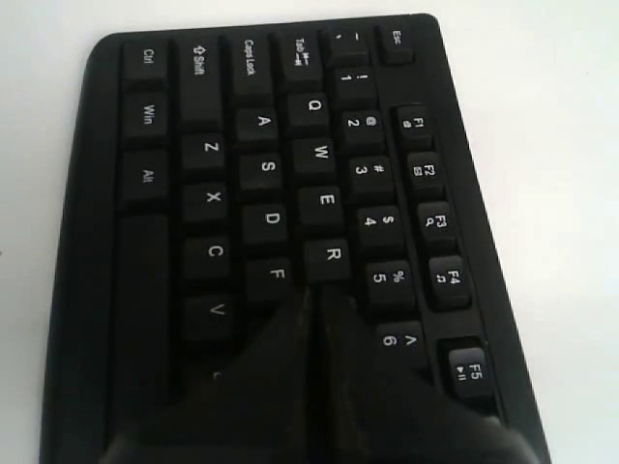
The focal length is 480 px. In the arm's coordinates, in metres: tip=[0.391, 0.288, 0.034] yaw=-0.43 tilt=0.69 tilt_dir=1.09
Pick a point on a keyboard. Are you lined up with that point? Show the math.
Keyboard: at (208, 145)
Going straight down, the gripper lands at: (308, 350)
Offset right in the image ≈ -0.036 m
Offset up in the image ≈ 0.068 m
Image right, in the arm's axes = (cos(yaw), sin(yaw)) = (cos(-0.43), sin(-0.43)) = (0.909, -0.417)
Image up, in the arm's axes = (-sin(yaw), cos(yaw)) = (0.417, 0.909)
Move = offset right · image right + offset up · image up = -0.036 · (0.909, -0.417) + 0.068 · (0.417, 0.909) = (-0.004, 0.077) m
Goal = tip + move = (0.391, 0.288) + (-0.004, 0.077) = (0.387, 0.365) m
Distance to move = √((-0.004)² + 0.077²) = 0.077 m
Lined up (within 0.02 m)? 0.077 ≥ 0.02, so no
